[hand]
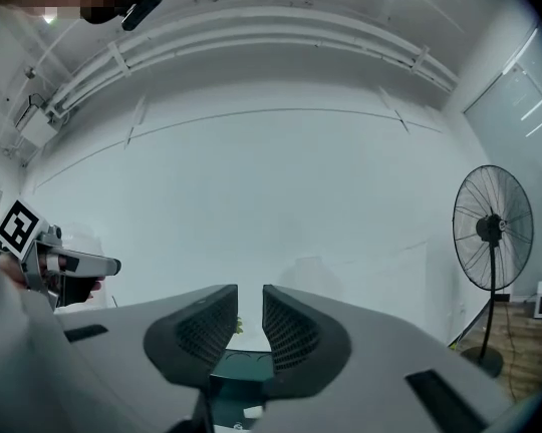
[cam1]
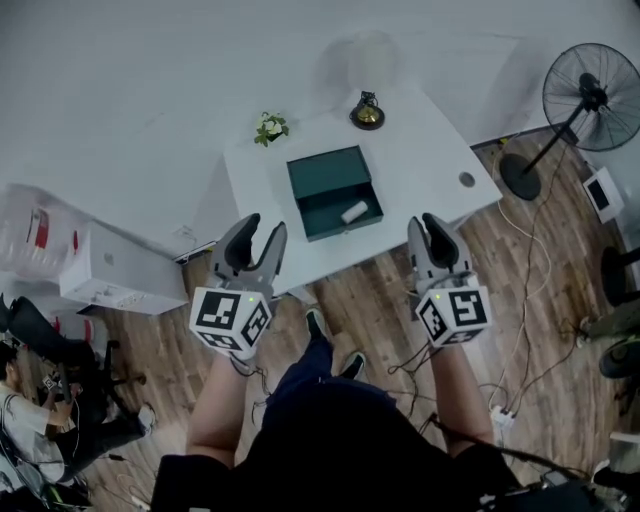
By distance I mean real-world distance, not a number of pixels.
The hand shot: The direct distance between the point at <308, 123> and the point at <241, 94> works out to 69 centimeters.
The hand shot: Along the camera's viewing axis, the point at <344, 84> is 127 centimeters out.
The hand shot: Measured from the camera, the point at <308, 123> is 103 centimeters away.
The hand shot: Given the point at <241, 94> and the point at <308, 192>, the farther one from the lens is the point at <241, 94>.
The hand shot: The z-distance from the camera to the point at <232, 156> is 92 centimeters.
